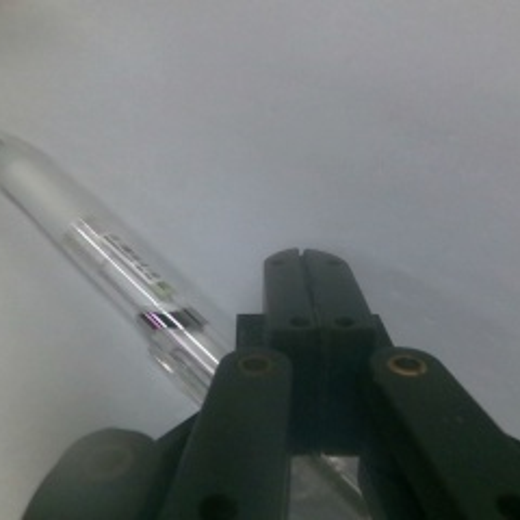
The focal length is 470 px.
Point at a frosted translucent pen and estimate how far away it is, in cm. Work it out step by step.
Pixel: (72, 217)
Endpoints: (83, 269), (122, 234)
Apparent size = sqrt((122 - 83)^2 + (269 - 234)^2) = 52 px
Actual size: about 1.4 cm
Depth = focal length * actual size / apparent size = 470 * 1.4 / 52 = 12.7 cm
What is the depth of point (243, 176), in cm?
13.4
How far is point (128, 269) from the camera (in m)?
0.124
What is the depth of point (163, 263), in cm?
12.4
